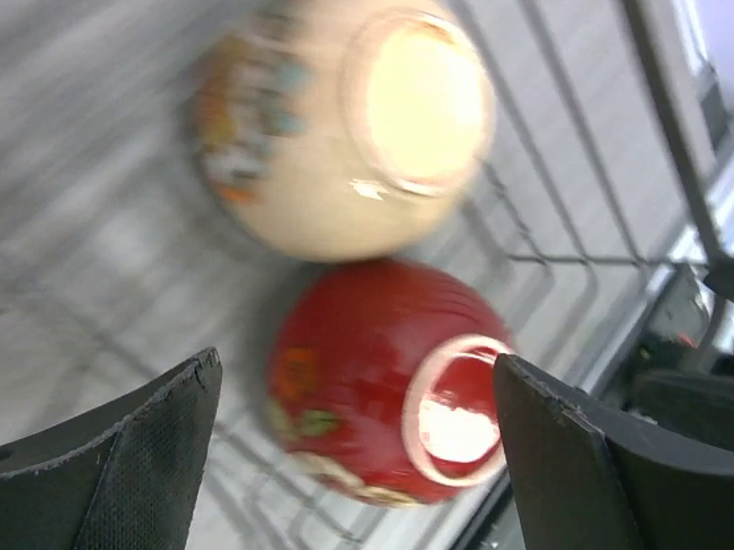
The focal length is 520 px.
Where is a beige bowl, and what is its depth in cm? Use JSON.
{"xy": [347, 110], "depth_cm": 15.9}
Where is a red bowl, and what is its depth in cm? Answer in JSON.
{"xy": [381, 406], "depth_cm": 18.9}
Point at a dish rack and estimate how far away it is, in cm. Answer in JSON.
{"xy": [99, 267], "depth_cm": 20.1}
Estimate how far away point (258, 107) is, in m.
0.166
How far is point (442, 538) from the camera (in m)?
0.328
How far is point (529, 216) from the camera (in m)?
0.335
